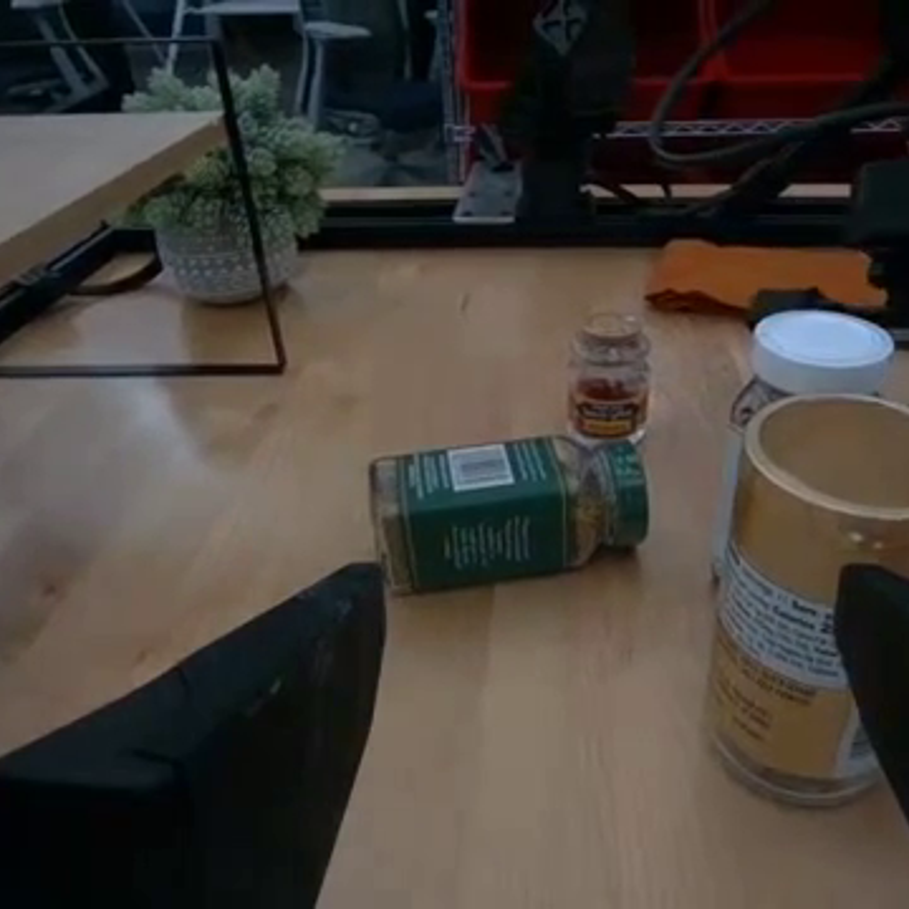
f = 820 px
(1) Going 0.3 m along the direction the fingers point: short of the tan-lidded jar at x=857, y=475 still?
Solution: no
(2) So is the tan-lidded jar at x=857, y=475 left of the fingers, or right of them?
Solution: Right, no doubt.
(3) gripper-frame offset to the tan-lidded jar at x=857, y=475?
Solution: Go 0.077 m to the right, 0.025 m down and 0.115 m forward.
